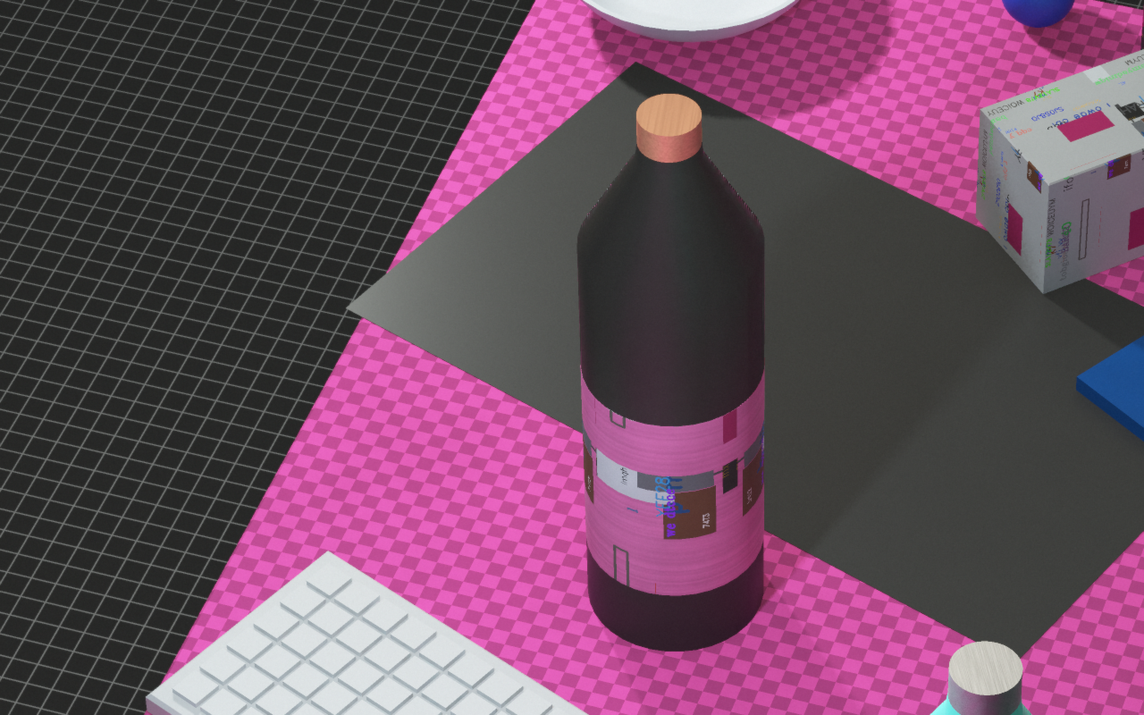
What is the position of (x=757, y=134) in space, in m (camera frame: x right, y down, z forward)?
(0.102, -0.123, 2.758)

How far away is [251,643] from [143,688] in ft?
4.148

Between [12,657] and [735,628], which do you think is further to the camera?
[12,657]

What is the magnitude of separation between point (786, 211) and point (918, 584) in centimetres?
28.7

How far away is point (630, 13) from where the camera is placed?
2.830m

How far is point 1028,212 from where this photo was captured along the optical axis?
2.639 meters

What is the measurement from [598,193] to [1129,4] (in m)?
1.617

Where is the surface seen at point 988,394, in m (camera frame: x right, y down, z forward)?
(0.216, 0.019, 2.604)

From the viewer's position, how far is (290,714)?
7.985 feet

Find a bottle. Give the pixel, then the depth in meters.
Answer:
(672, 392), 2.356 meters

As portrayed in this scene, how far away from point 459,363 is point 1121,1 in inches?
68.68

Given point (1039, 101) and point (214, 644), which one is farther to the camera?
point (1039, 101)

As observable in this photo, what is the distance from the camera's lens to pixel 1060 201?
2.617 meters

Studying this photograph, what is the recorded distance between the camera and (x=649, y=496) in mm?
2405

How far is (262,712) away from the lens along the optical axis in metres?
2.435

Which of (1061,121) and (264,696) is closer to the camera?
(264,696)

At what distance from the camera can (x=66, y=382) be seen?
12.977ft

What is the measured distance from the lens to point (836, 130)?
275.9 cm
